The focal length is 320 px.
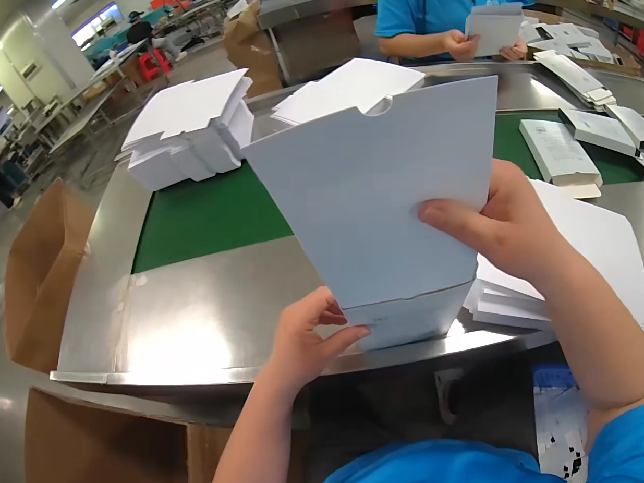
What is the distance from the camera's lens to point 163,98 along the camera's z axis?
65.2 centimetres

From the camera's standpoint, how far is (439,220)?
6.69 inches

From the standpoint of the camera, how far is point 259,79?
6.486ft

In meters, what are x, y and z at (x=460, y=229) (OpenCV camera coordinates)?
(0.079, -0.008, 0.170)

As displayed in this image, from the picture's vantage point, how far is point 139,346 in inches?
19.95

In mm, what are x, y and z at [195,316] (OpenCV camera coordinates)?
(-221, 127, 517)

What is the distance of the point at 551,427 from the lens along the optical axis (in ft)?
2.274

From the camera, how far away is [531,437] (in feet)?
1.365

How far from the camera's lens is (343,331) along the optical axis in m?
0.305

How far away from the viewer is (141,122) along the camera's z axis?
2.080 feet

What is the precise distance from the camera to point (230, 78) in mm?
585

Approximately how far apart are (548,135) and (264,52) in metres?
1.939

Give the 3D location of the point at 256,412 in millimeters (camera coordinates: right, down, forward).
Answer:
(-70, 177, 295)

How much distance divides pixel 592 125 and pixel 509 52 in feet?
0.833
